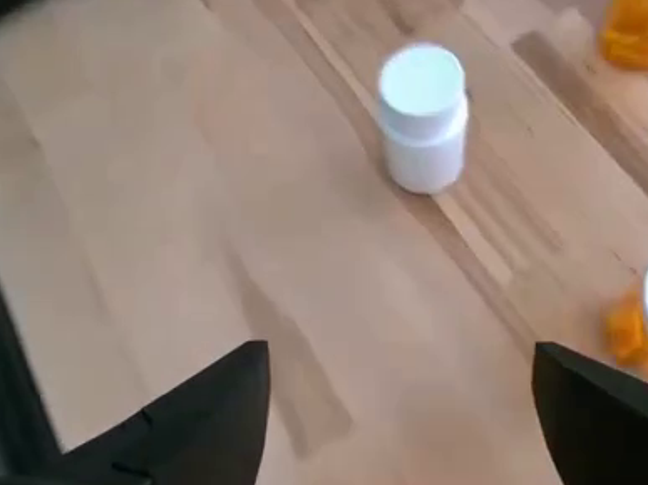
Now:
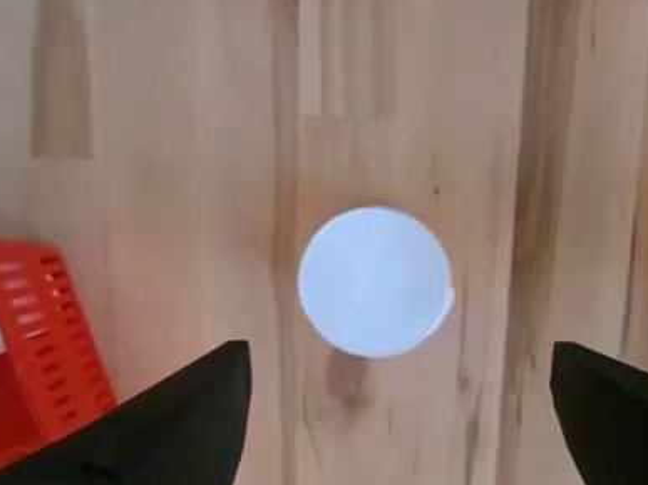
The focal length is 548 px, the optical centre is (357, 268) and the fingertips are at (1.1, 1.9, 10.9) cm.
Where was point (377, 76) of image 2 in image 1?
[534, 227]
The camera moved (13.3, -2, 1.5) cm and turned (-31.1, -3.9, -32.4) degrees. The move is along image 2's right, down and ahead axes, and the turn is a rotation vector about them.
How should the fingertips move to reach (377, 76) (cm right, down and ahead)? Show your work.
Same point in image 1: (534, 227)
Lens distortion: small
Corrected for the turn = (534, 227) rotated by (31.1, 3.9, 32.4) degrees = (691, 40)
Parallax in x = 691 - 377 = 314 px
Pixels from centre = 691 - 357 = 334 px
Depth = (focal length * move right - pixels from centre * move ahead) / parallax = (548 * 13.3 - 334 * 1.5) / 314 = (7288.4 - 501) / 314 = 6787.4 / 314 = 21.6 cm
Right of the camera = (x - centre x) * depth / focal length = (377 - 357) * 21.6 / 548 = 0.8 cm
Down from the camera = (y - centre y) * depth / focal length = (76 - 268) * 21.6 / 548 = -7.6 cm
Offset = (right, down, depth) - fingertips = (0.8, -7.6, 21.6) - (1.1, 1.9, 10.9) = (-0.3, -9.5, 10.7) cm
Between the fingers? no
